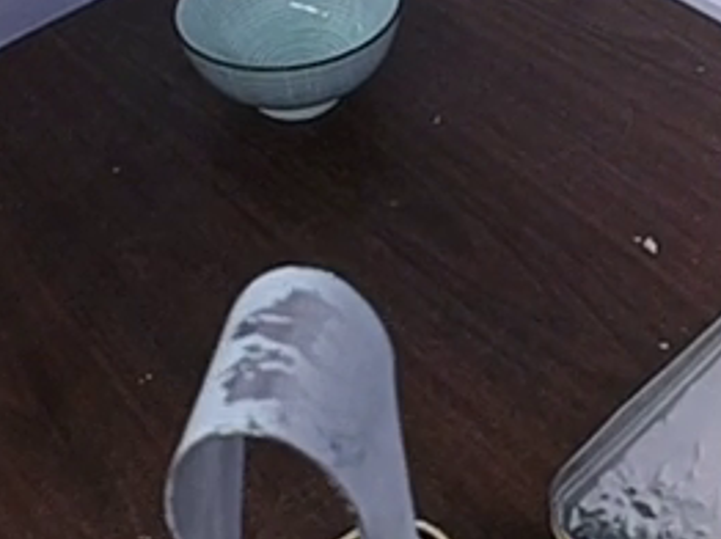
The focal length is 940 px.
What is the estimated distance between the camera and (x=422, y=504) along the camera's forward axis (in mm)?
332

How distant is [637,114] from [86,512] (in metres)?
0.326

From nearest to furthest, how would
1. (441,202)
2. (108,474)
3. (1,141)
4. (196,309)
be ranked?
(108,474) → (196,309) → (441,202) → (1,141)

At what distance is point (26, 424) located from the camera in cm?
36.1

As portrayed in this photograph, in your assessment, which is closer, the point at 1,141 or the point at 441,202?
the point at 441,202

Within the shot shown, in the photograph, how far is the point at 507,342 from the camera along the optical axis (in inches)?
14.79

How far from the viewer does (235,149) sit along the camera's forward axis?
0.459 m

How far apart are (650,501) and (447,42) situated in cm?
28.7

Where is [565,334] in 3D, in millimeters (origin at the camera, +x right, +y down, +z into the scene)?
(84, 27, 376)

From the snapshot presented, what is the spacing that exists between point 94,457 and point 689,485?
22.5 cm

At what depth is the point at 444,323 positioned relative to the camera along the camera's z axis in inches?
15.10

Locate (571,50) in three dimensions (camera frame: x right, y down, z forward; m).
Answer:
(0.117, -0.121, 0.500)

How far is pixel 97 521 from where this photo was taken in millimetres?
333

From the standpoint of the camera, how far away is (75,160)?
461 mm

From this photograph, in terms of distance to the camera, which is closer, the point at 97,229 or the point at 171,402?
the point at 171,402

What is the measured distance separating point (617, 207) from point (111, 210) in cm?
23.9

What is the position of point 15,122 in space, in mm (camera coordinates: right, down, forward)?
(-189, -78, 483)

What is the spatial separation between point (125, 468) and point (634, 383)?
20.2cm

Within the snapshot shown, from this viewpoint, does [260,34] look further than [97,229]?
Yes

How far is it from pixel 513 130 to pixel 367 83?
84 millimetres

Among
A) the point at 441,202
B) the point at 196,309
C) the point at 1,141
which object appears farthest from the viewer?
the point at 1,141

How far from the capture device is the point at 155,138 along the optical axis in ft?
1.533

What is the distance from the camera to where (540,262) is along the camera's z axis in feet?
1.321
